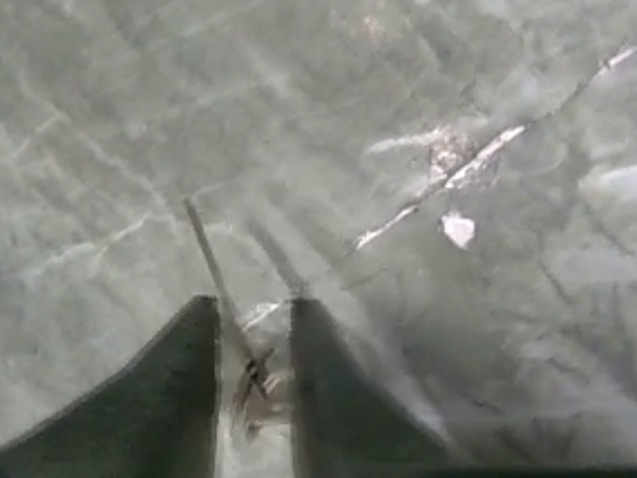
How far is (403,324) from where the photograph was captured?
172 mm

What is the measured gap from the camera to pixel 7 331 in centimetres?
22.6

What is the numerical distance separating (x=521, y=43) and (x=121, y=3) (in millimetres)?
89

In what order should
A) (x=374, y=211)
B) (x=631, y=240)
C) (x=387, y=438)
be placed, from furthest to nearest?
(x=374, y=211), (x=631, y=240), (x=387, y=438)

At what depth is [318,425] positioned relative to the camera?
0.308 feet

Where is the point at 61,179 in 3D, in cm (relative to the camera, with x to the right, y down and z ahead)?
(-6.2, -1.4, 20.8)

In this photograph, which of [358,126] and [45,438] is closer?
[45,438]

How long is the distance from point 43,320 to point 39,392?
0.064 feet

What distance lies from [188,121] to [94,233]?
39mm

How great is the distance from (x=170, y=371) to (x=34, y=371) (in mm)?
130

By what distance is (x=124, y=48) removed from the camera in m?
0.192

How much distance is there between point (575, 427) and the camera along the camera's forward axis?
15.9 centimetres

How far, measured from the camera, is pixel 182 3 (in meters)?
0.183

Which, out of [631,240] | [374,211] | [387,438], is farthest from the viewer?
[374,211]

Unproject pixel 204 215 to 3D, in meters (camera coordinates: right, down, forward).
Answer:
(-0.025, -0.005, 0.190)

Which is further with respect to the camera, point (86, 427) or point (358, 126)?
point (358, 126)

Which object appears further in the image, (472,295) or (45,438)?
(472,295)

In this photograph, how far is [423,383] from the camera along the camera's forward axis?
172 mm

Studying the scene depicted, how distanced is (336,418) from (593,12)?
3.46 inches

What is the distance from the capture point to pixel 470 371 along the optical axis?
167mm

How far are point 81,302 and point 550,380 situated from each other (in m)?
0.112

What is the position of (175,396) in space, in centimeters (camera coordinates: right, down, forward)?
(-1.6, 1.8, 10.0)

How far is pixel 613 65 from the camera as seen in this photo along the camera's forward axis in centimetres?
14.5
